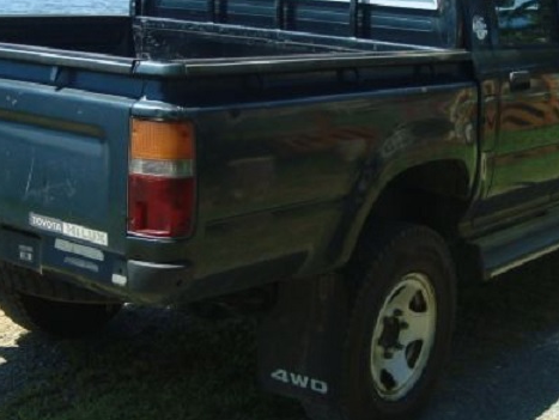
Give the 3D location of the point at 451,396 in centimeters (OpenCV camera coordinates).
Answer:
(79, 86, 486)

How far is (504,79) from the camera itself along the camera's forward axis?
15.5 ft

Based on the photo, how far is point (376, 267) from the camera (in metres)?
4.01

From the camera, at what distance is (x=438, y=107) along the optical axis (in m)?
4.20

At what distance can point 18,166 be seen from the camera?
3446mm

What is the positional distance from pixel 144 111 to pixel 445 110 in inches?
62.1

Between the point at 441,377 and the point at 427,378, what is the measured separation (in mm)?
157

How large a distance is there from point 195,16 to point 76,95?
7.68 feet

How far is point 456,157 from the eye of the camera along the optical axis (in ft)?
14.5

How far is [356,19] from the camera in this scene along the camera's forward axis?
487cm

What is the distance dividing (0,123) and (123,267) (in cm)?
68

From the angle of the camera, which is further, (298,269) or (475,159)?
(475,159)

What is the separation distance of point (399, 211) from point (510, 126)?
0.70 m

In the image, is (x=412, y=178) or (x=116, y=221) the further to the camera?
(x=412, y=178)

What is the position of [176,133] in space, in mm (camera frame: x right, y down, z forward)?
(-303, -226, 3105)

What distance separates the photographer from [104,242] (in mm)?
3265

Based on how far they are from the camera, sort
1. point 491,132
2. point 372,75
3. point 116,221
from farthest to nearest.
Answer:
point 491,132, point 372,75, point 116,221

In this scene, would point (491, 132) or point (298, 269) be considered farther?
point (491, 132)

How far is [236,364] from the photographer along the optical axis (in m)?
5.03

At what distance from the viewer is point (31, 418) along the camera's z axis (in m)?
4.36

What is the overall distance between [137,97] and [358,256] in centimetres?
124

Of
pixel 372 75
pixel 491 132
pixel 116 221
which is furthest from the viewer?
pixel 491 132

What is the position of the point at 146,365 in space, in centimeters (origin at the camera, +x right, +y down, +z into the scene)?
(-62, 73, 496)
